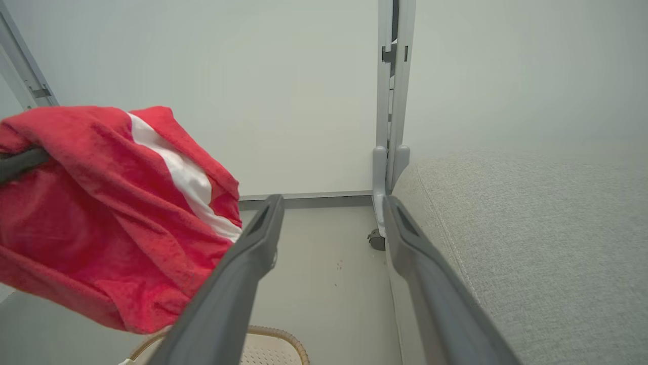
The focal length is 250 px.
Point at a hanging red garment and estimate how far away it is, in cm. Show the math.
Pixel: (112, 212)
Opposite edges: (121, 109), (121, 330)
Size in pixels = 330 - 109 = 221 px
Physical size ≈ 16.7 cm
Distance from the camera = focal length * physical size / size in pixels = 250 * 16.7 / 221 = 18.9 cm
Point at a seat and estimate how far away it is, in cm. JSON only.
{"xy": [532, 244], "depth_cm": 24.7}
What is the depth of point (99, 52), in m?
0.638
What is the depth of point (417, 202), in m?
0.388
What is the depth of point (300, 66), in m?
0.642
